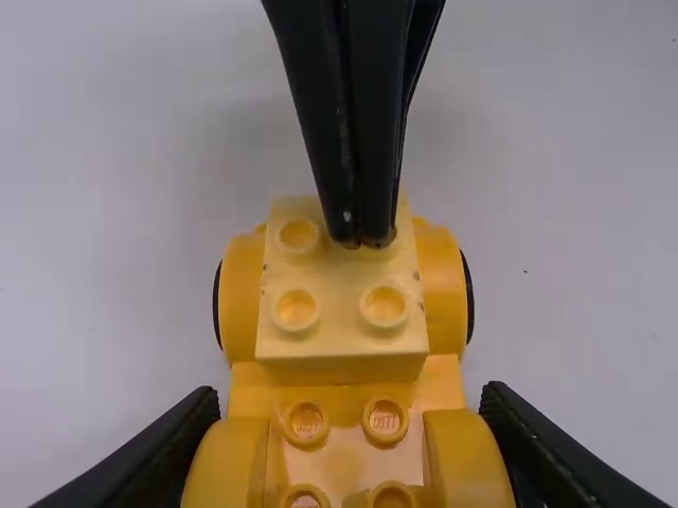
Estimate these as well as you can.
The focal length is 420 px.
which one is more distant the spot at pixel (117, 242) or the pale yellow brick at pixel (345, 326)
the spot at pixel (117, 242)
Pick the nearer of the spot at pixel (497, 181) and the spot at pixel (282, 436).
The spot at pixel (282, 436) sits closer.
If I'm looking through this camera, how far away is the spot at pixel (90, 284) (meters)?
0.128 m or so.
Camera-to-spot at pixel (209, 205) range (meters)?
It's roughly 0.144 m from the lens.
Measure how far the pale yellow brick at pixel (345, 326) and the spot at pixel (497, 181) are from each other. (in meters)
I get 0.098 m.
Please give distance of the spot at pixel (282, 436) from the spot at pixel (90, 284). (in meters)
~0.086 m
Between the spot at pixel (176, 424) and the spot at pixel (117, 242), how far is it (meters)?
0.087 m or so.
